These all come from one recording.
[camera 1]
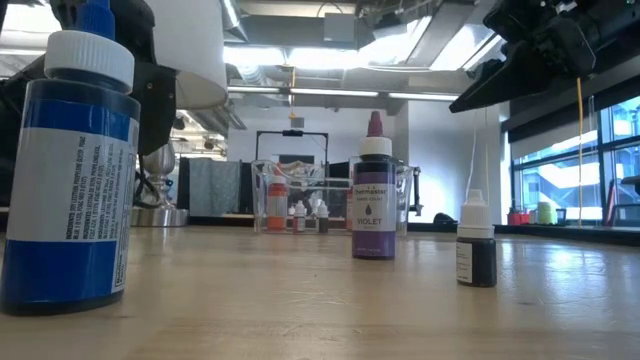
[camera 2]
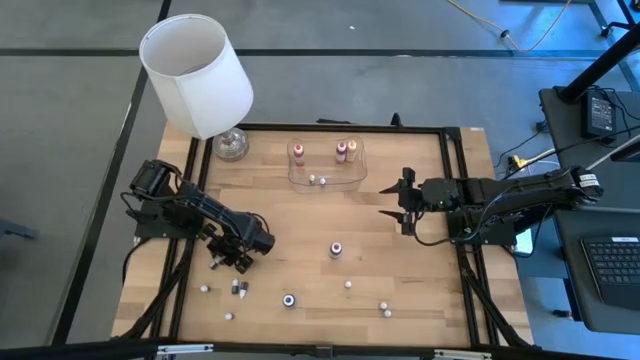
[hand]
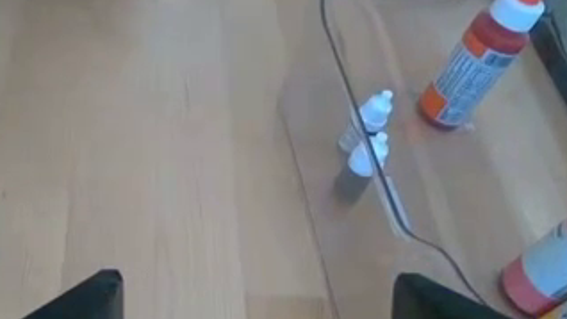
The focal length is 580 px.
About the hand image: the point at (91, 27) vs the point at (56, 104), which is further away The point at (91, 27)
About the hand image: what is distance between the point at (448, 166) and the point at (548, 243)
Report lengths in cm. 9.2 centimeters
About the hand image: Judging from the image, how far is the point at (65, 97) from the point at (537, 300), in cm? 28.9 centimeters
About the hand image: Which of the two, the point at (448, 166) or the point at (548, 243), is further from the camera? The point at (448, 166)
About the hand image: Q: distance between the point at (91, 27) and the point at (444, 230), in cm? 26.1 centimeters
